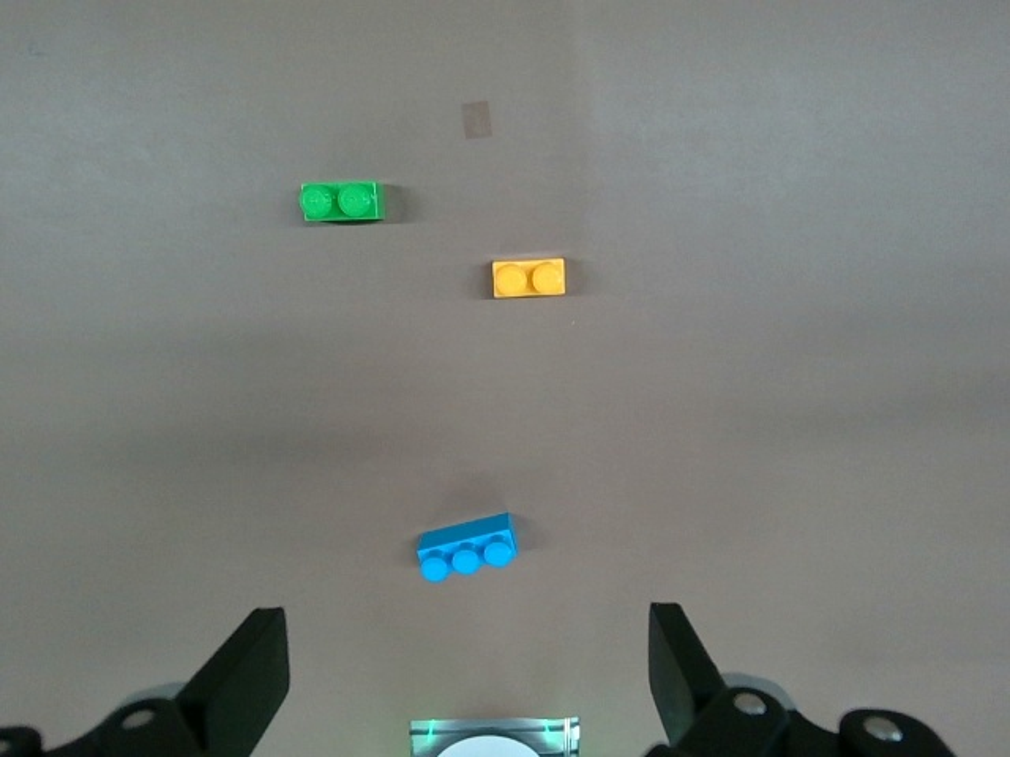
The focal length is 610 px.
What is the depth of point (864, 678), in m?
0.695
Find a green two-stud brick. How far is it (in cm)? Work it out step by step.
Location: (349, 201)
Edge pixels: (300, 201), (384, 201)
Apparent span = 384 - 300 = 84 px
Actual span ≈ 6.8 cm
Depth = focal length × actual span / apparent span = 610 × 6.8 / 84 = 49.4 cm
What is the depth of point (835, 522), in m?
0.643
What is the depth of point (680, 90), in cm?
53.2
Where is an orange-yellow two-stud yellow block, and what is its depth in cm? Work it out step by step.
Location: (516, 276)
Edge pixels: (494, 279), (563, 276)
Apparent span = √((563 - 494)² + (279 - 276)²) = 69 px
Actual span ≈ 6.0 cm
Depth = focal length × actual span / apparent span = 610 × 6.0 / 69 = 53.0 cm
